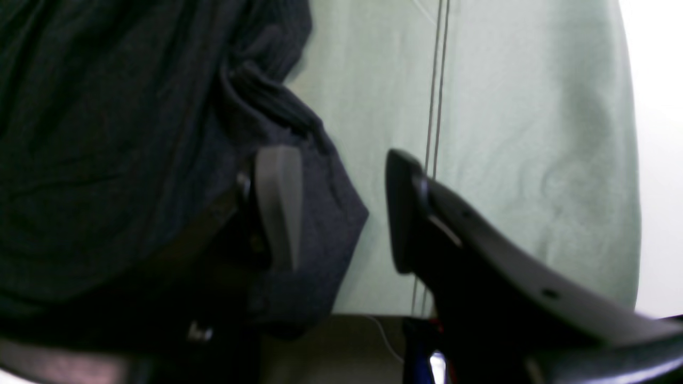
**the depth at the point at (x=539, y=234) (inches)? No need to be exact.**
9

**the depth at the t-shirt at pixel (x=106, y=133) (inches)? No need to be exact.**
9

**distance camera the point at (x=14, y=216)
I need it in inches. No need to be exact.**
8

